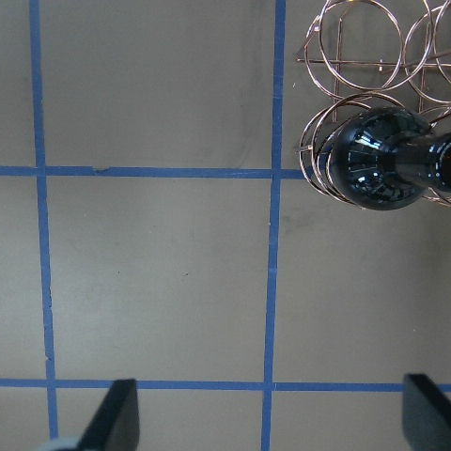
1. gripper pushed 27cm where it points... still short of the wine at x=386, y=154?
No
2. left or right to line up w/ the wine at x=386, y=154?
Right
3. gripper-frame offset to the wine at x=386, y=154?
7.9cm right, 9.2cm up, 11.1cm forward
